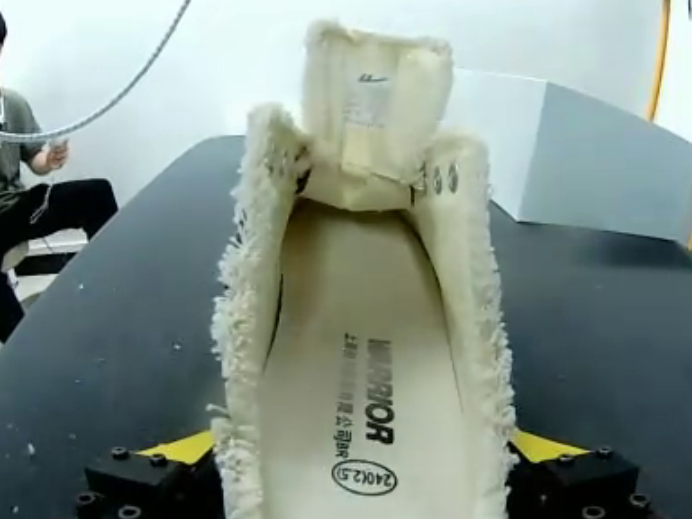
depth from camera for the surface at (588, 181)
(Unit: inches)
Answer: 12.9
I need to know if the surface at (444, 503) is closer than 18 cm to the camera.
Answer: Yes
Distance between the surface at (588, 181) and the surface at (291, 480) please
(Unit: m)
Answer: 0.384
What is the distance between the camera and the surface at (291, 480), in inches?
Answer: 3.3
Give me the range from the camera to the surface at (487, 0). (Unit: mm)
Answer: 1065
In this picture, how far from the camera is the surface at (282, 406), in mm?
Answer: 106
